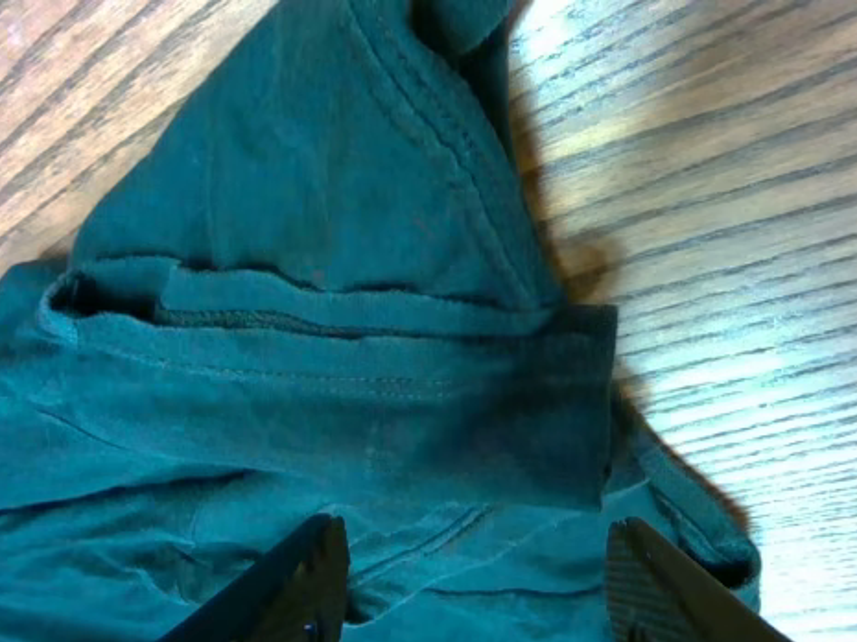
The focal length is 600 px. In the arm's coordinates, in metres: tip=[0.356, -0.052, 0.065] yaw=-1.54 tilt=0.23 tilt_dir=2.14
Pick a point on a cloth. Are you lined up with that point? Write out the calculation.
Cloth: pixel (301, 349)
Where the gripper would land: (522, 350)
Error right in the image ≈ -0.055 m
Error up in the image ≈ -0.004 m
Image right, in the arm's axes = (cos(yaw), sin(yaw)) = (cos(-1.54), sin(-1.54)) = (0.031, -1.000)
Image up, in the arm's axes = (-sin(yaw), cos(yaw)) = (1.000, 0.031)
Move = error right * image right + error up * image up = -0.055 * (0.031, -1.000) + (-0.004) * (1.000, 0.031) = (-0.006, 0.055) m
New position = tip + move = (0.356, -0.052) + (-0.006, 0.055) = (0.350, 0.003) m
Distance to move = sqrt((-0.006)^2 + 0.055^2) = 0.055 m
Lined up (within 0.02 m)? 0.055 >= 0.02, so no
